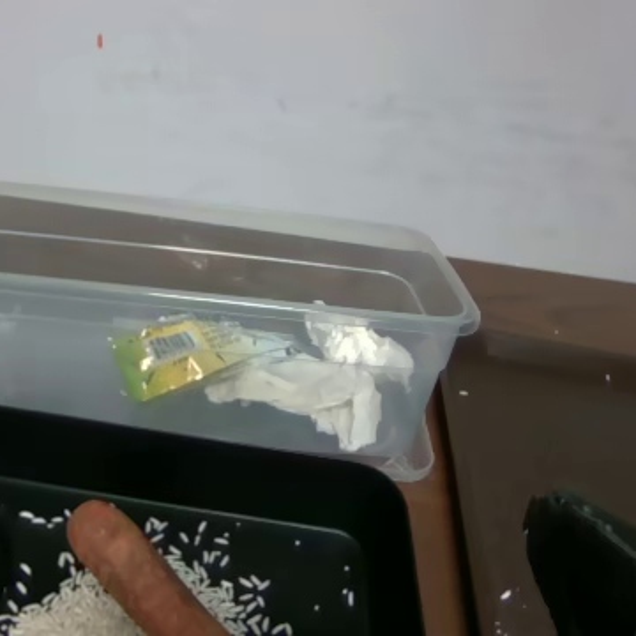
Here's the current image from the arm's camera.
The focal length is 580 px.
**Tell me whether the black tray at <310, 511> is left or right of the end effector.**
With the gripper as reference, the black tray at <310, 511> sits to the right.

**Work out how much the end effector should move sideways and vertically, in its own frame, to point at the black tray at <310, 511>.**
To center the black tray at <310, 511> on the tool axis, the gripper moves 23 mm to the right and 142 mm down.

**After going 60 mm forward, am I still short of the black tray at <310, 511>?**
Yes.

